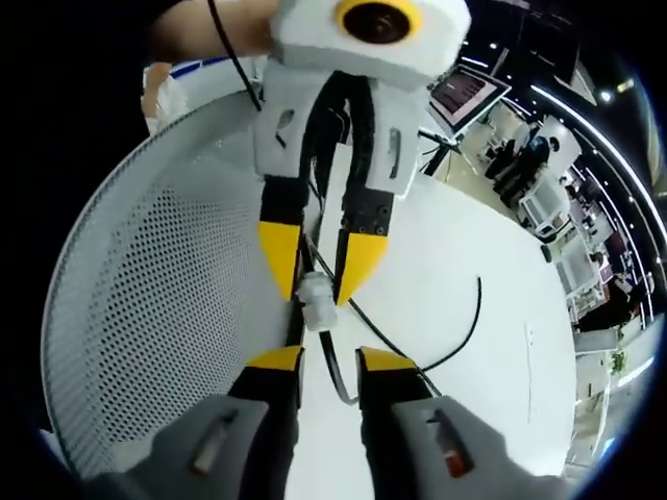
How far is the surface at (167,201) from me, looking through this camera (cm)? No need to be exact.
Estimated at 11 centimeters.
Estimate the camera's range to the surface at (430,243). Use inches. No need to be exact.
Roughly 17 inches.
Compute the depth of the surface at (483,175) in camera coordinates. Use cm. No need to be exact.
Looks like 280 centimeters.
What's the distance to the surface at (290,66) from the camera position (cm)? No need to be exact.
8 centimeters.
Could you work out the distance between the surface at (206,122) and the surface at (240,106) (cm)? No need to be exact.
Around 5 centimeters, point to point.
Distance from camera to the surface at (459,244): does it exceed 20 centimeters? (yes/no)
yes
